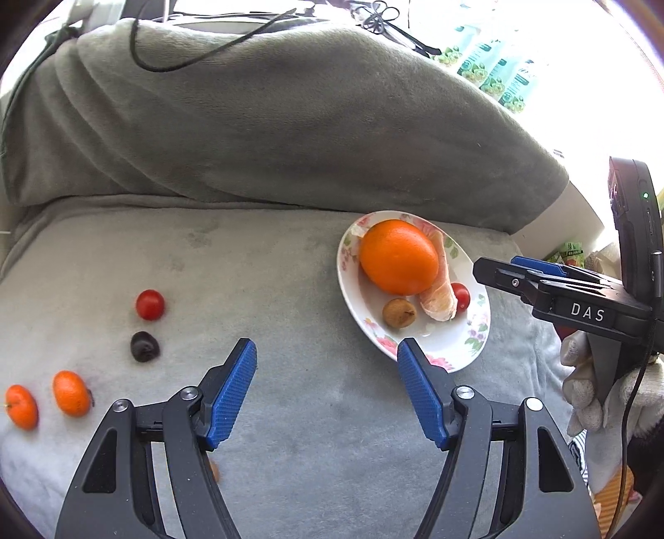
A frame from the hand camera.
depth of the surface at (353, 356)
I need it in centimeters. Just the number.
20.5
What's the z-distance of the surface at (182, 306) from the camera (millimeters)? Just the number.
185
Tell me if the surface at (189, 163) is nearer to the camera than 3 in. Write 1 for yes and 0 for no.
0
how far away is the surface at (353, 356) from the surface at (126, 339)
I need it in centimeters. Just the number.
19.2
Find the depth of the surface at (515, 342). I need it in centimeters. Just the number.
26.6
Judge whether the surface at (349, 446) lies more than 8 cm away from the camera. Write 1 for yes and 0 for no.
1
